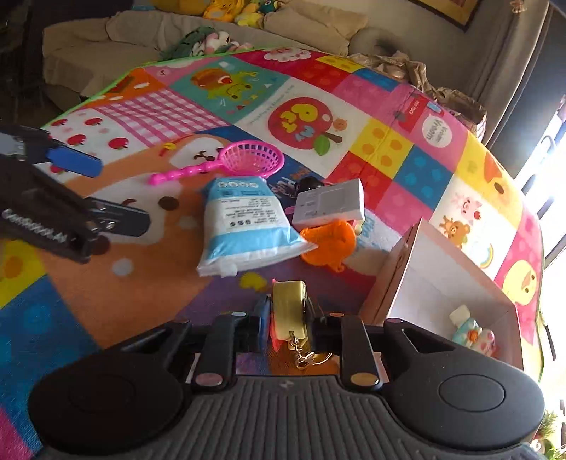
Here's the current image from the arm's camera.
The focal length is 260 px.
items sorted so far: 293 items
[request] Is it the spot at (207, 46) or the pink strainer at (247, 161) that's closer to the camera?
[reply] The pink strainer at (247, 161) sits closer.
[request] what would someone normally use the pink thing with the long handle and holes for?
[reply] straining or scooping food
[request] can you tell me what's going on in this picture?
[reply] a black gripper is holding a gold-colored item with a small chain over a bright patchwork mat, with a pink strainer, a blue and white packet, an orange object and an open box nearby, and a sofa with plush toys behind.
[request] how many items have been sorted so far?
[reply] 293 items have been sorted so far.
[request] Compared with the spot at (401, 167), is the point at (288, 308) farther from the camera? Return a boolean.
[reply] false
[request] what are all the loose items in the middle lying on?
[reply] a colorful patterned mat
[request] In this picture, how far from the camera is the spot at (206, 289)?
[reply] I'd say 20.1 cm.
